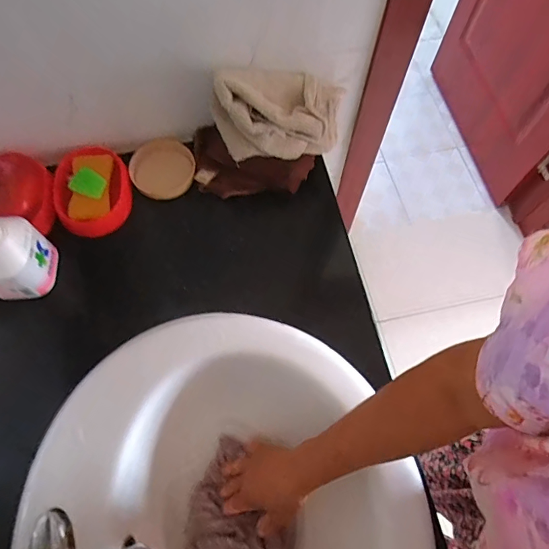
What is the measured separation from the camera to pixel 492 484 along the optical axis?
0.312 metres

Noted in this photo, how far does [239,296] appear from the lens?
1.932 ft

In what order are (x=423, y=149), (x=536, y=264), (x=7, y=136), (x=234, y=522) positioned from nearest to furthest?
1. (x=536, y=264)
2. (x=234, y=522)
3. (x=7, y=136)
4. (x=423, y=149)

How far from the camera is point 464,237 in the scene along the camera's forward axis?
158.5 centimetres

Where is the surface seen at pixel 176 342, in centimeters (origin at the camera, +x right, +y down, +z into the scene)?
(-12.6, 8.8, 53.9)

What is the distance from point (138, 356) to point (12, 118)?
0.463 meters

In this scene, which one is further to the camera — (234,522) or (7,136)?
(7,136)

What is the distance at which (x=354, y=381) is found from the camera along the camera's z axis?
52.1cm

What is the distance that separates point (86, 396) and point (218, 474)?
212 millimetres

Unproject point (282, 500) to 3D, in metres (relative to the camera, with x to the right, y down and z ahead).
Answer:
(0.009, 0.252, 0.468)

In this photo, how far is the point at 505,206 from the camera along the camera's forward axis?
1.552m

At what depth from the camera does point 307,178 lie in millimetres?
633

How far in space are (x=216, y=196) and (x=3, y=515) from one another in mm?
484

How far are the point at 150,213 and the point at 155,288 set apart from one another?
119 millimetres

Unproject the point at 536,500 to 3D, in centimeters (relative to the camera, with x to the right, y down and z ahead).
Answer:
(16.2, 13.9, 25.8)

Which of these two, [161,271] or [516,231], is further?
[516,231]

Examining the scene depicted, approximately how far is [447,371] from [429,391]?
0.083 ft

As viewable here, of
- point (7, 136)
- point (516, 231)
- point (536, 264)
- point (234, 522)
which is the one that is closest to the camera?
point (536, 264)

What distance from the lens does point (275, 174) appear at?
624 mm

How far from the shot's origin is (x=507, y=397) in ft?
0.946

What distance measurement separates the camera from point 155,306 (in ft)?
1.898

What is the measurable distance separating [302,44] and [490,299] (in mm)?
1072

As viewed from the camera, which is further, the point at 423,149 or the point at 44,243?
the point at 423,149
